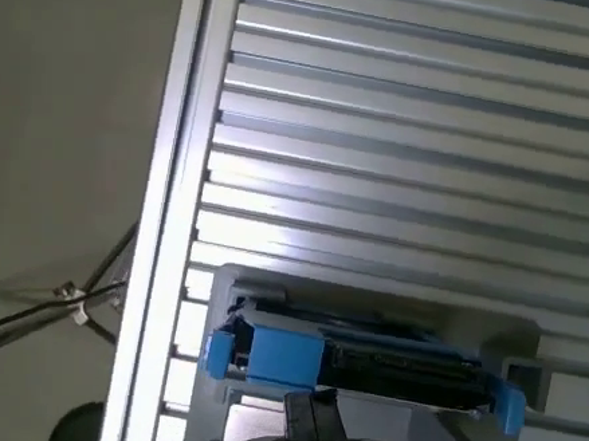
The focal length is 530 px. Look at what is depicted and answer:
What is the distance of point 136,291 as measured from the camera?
1.135ft

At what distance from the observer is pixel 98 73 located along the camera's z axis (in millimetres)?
1170

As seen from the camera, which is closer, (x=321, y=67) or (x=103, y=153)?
(x=321, y=67)

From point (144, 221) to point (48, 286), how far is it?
3.015ft

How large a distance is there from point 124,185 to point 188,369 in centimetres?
88.3

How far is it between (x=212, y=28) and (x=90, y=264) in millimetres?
907

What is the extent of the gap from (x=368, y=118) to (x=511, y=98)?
0.096m

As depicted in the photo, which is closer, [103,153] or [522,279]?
[522,279]

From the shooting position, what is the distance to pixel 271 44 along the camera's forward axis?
0.361 meters

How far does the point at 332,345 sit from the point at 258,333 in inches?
1.15

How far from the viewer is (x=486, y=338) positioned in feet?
1.163

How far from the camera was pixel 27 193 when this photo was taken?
1.151 meters

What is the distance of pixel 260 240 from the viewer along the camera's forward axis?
353 millimetres

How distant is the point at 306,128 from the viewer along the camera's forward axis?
1.175ft

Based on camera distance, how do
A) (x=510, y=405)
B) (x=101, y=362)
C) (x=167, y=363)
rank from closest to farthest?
(x=510, y=405) < (x=167, y=363) < (x=101, y=362)

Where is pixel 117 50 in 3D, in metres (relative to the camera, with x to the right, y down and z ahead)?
(-0.391, -0.375, 1.174)

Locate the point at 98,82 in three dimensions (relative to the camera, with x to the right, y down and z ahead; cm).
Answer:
(-43.3, -30.5, 116.9)

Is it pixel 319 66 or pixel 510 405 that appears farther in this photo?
pixel 319 66

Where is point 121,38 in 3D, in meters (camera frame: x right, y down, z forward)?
(-0.382, -0.402, 1.175)

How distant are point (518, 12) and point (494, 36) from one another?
2.3 cm

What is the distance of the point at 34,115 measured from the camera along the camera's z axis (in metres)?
1.162

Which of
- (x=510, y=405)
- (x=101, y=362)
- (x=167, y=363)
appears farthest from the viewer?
(x=101, y=362)

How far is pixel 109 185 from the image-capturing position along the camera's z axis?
1157 millimetres
